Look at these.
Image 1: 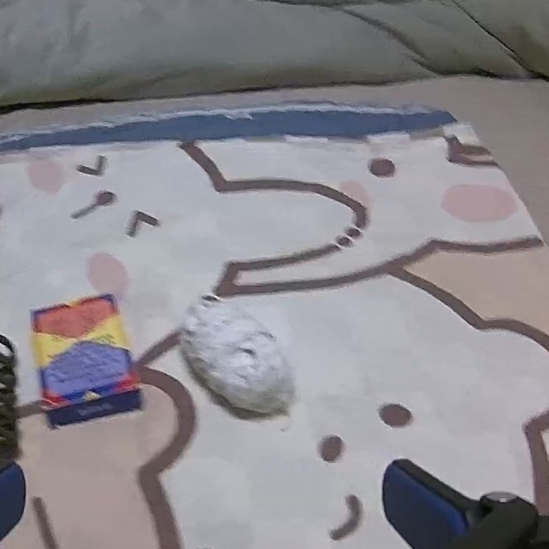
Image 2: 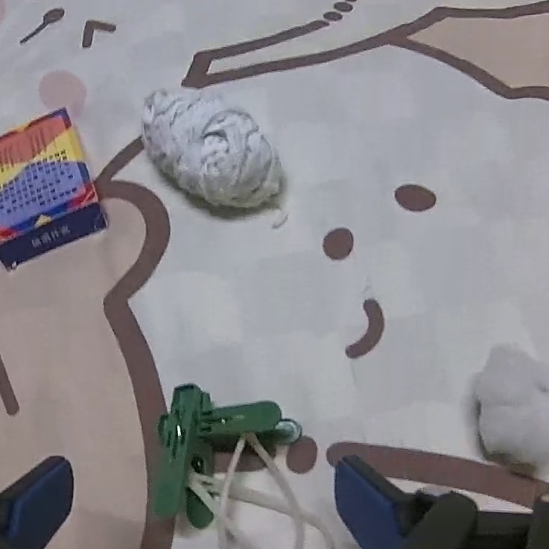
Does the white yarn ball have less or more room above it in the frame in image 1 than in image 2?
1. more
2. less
1. more
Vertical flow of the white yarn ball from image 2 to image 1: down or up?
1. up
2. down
2. down
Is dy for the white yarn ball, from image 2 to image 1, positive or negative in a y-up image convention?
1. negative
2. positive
1. negative
